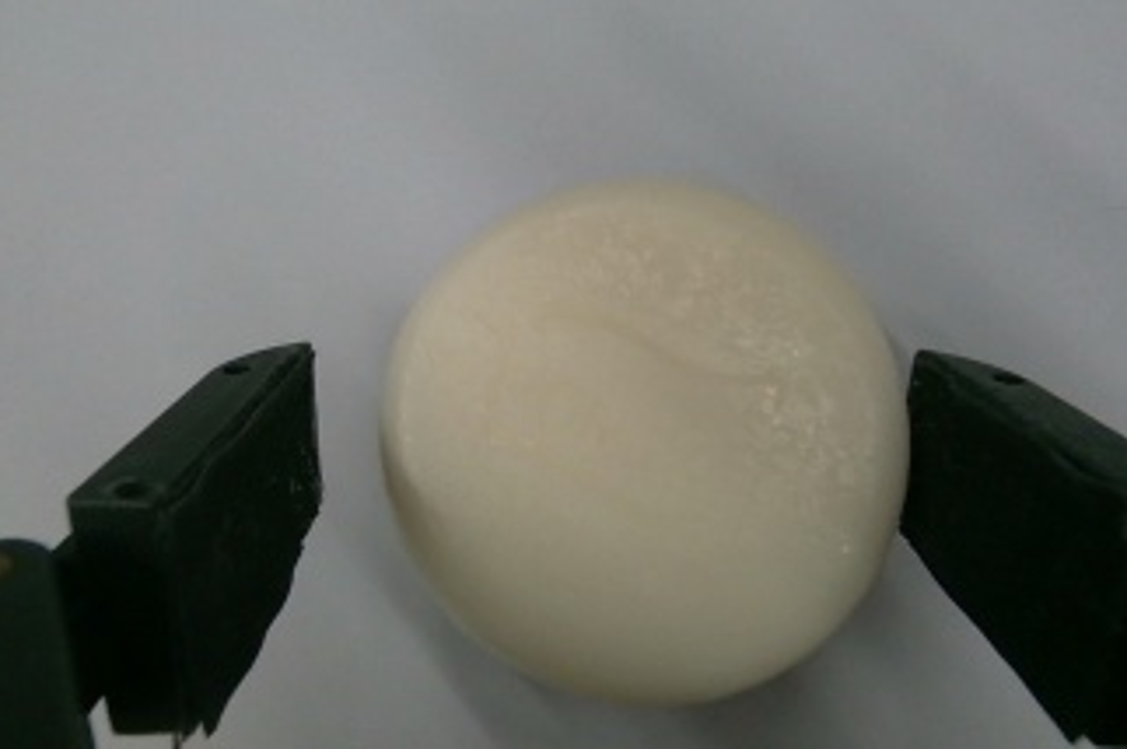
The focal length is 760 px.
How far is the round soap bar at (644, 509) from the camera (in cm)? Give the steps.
True span ~ 6.4 cm
Edge pixels: (644, 187), (644, 701)
Span in the image = 701 - 187 = 514 px
Depth = focal length * true span / span in the image = 760 * 6.4 / 514 = 9.5 cm
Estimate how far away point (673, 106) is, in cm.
13.4
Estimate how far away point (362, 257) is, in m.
0.133
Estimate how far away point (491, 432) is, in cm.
9.5
